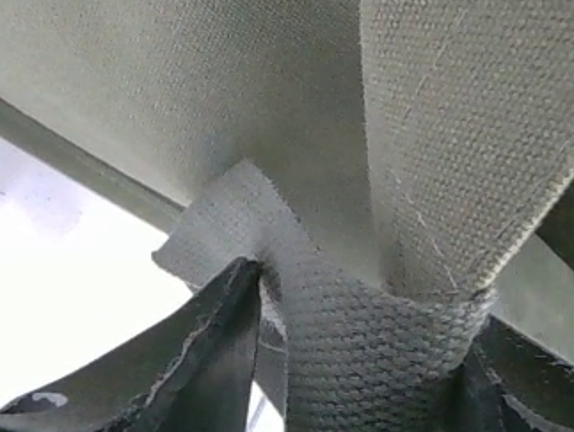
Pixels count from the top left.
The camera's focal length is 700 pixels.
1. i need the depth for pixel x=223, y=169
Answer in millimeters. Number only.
148
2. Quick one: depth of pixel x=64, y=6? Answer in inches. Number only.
5.9
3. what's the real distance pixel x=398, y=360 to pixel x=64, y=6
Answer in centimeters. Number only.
10.4
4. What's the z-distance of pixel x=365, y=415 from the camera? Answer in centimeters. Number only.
10.3
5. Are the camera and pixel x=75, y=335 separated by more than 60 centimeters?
no
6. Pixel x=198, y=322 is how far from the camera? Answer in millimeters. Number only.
106
